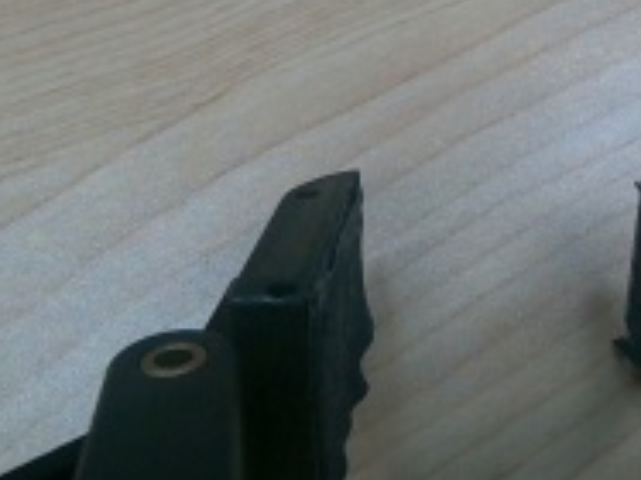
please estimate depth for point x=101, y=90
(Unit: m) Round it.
0.13 m

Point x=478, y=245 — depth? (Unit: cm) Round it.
11 cm

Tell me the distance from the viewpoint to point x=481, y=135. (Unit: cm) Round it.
12 cm

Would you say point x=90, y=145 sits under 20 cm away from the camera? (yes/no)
yes

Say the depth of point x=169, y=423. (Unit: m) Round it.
0.06 m

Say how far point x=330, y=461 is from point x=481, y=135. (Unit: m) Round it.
0.06 m

